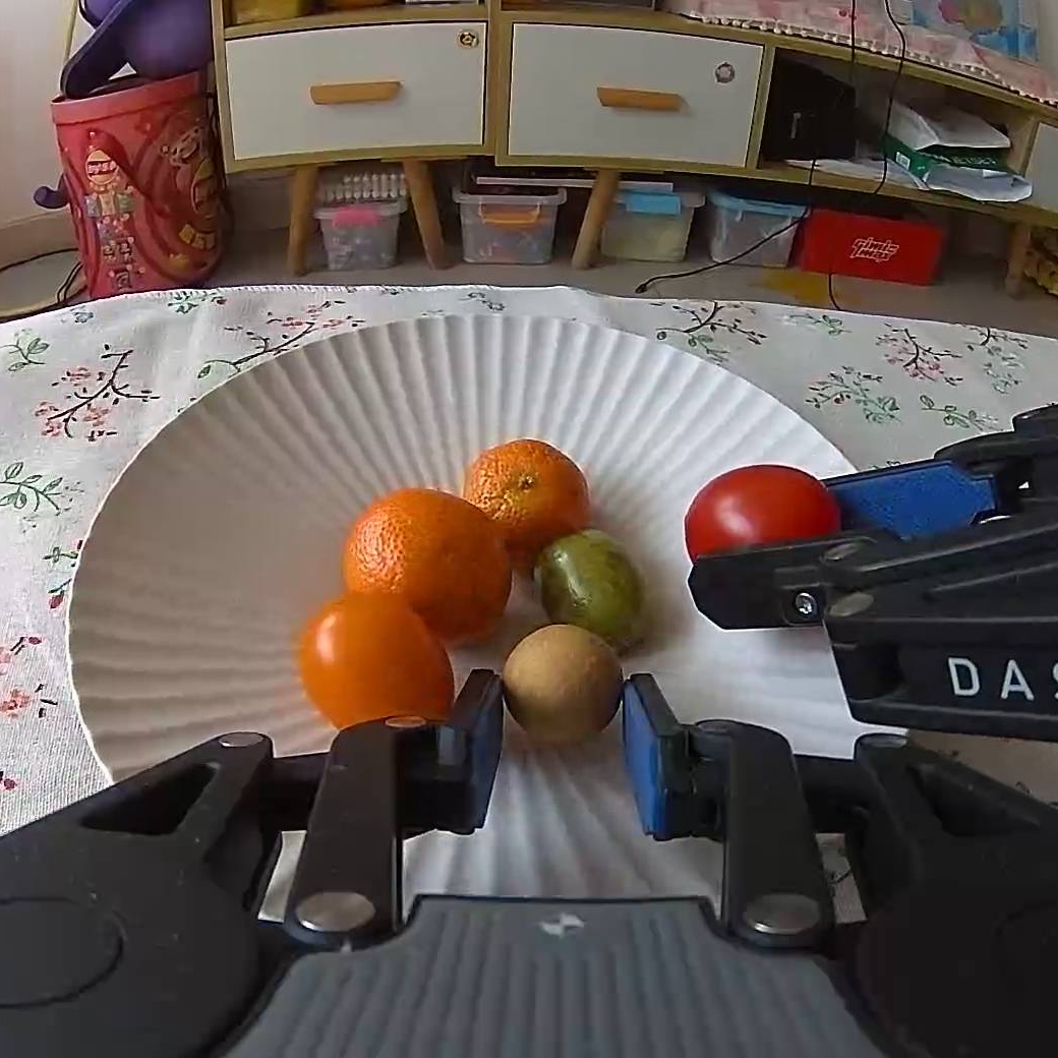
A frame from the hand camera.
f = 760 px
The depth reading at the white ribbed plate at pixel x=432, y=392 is 245 mm.
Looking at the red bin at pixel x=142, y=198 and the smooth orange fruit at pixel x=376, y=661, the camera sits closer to the smooth orange fruit.
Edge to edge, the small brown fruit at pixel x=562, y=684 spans 25 mm.
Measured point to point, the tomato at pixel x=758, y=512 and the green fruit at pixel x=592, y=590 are 46 mm apart.
